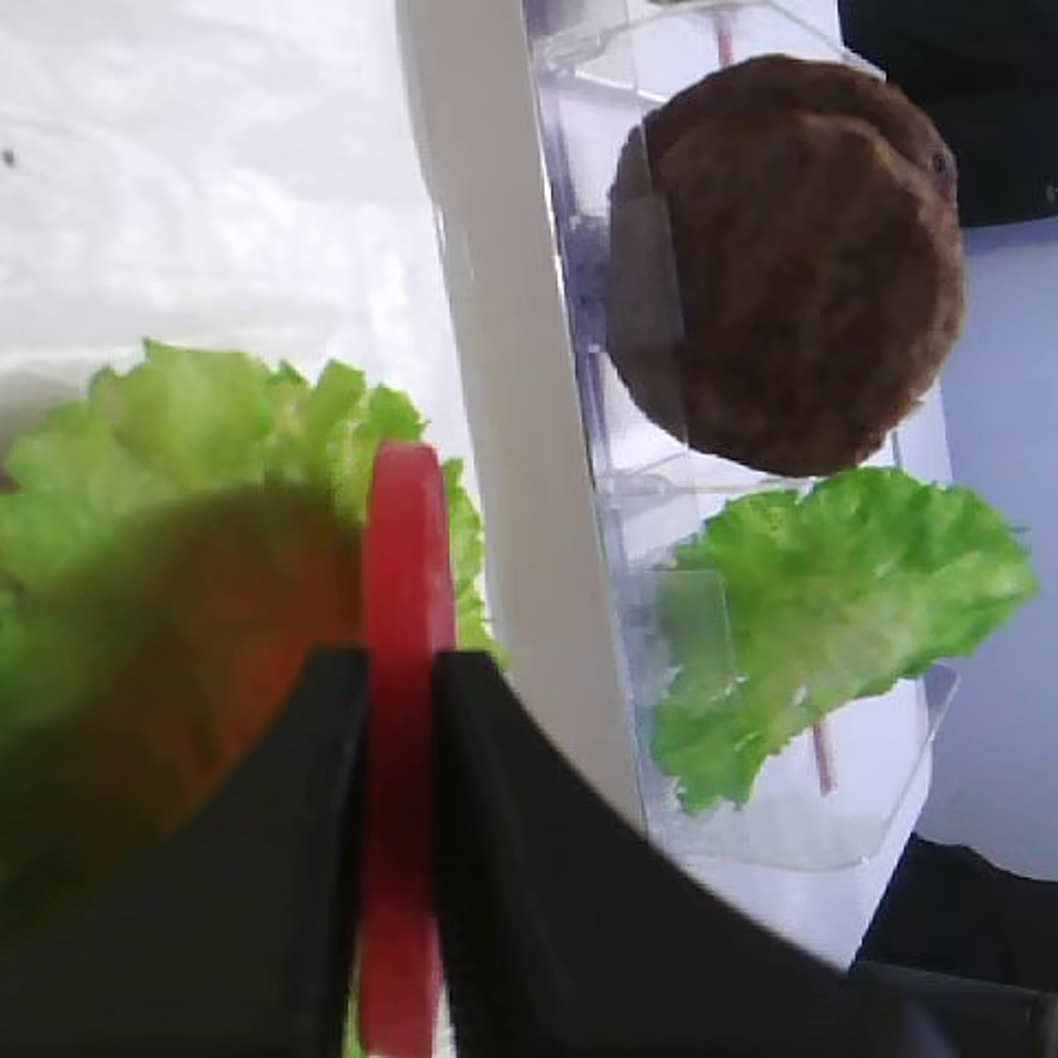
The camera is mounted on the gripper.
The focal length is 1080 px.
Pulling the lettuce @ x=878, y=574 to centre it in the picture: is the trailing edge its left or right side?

right

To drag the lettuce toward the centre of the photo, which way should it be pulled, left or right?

left

